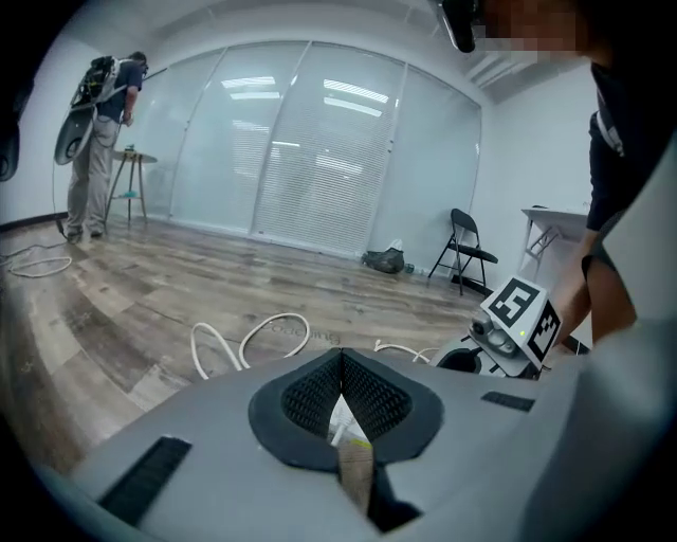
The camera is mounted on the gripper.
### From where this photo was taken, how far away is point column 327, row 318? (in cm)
~47.3 cm.

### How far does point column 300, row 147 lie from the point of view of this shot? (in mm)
~1214 mm.

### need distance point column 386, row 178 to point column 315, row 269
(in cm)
~112.0 cm.

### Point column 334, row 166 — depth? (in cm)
~128.7 cm.

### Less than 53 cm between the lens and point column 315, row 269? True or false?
False.

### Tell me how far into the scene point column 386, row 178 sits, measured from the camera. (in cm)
~135.2 cm.

